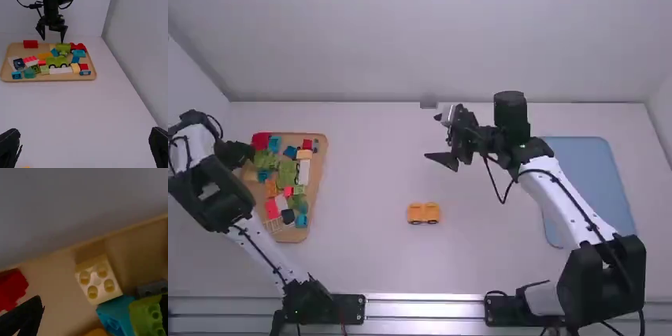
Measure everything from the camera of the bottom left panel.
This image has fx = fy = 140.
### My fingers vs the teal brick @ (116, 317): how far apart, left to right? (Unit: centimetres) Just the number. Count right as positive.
+1.3

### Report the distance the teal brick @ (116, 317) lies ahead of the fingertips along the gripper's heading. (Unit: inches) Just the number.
0.7

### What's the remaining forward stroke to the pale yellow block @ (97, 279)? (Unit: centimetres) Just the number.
3.0

